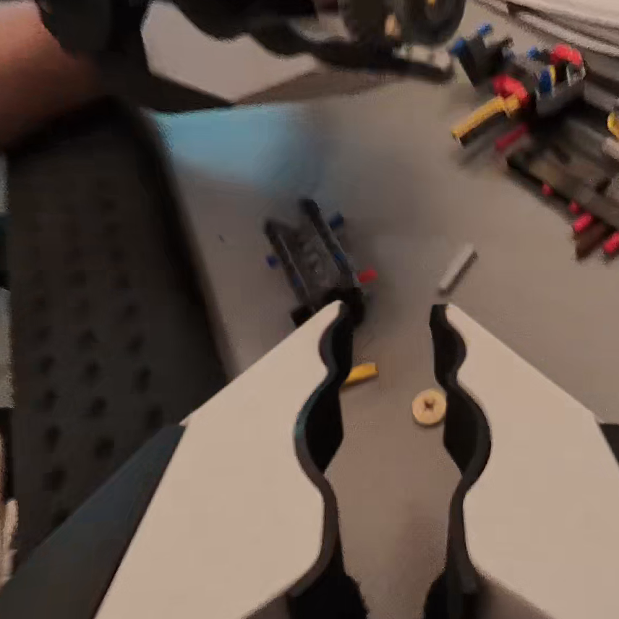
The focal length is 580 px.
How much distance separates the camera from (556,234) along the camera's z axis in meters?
0.225

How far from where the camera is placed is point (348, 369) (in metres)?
0.130

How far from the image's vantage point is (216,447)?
91 mm

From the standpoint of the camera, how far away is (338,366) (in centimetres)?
11.8

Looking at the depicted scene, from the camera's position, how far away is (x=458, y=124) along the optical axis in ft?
0.939

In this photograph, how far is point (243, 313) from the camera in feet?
0.924

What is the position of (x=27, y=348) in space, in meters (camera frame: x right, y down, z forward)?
(-0.131, 0.022, 0.305)

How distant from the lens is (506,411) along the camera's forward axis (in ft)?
0.302

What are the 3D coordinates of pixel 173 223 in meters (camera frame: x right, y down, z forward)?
(-0.068, -0.043, 0.335)

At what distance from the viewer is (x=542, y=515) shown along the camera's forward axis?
0.072m

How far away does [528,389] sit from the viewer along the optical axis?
97mm

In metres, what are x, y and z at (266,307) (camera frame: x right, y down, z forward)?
(-0.017, 0.001, 0.278)
